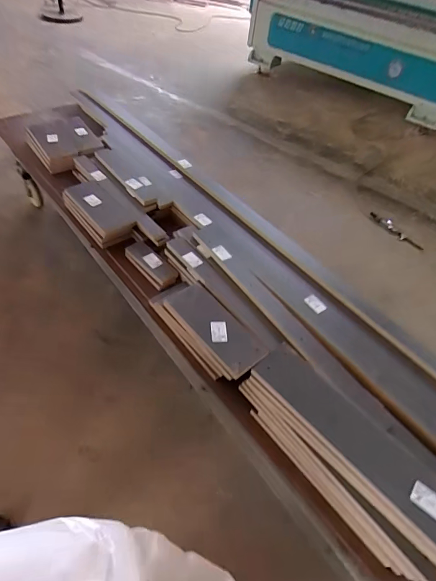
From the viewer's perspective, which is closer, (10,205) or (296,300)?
(296,300)

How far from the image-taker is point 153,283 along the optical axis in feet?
3.87

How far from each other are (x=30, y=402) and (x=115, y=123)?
1473 mm

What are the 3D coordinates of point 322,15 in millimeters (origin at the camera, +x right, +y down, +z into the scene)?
(591, -1563, 2039)

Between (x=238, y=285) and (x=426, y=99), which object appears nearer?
(x=238, y=285)

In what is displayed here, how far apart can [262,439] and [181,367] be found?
323 millimetres

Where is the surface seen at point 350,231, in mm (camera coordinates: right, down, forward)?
(714, -316, 1931)

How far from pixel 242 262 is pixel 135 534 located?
2.517ft

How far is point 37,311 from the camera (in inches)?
58.23

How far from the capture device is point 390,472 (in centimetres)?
71.7

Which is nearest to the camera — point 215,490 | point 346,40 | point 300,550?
point 300,550

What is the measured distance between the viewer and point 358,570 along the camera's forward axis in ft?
2.41

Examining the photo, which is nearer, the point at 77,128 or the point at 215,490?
the point at 215,490

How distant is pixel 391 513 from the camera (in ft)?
2.21

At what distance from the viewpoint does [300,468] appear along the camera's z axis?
794 millimetres

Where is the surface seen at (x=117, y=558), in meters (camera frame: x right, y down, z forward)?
(-0.175, 0.465, 0.622)

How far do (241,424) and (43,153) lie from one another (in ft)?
5.08

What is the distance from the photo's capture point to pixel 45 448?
1112 millimetres

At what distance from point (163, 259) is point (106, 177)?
1.726ft

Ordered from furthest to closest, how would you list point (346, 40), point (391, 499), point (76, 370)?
point (346, 40) → point (76, 370) → point (391, 499)

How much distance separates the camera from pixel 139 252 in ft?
3.92

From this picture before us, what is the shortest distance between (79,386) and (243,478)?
0.64 metres

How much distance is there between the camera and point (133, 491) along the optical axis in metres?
1.05
